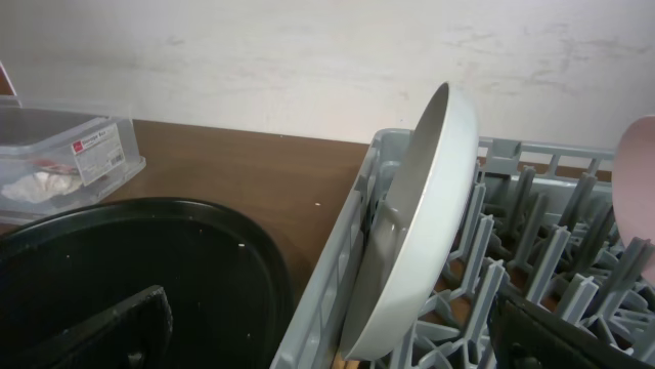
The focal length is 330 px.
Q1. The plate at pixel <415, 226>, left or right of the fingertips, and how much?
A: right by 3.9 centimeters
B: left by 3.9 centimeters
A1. A

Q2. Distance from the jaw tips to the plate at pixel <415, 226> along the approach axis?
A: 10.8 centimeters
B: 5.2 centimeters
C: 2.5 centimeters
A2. B

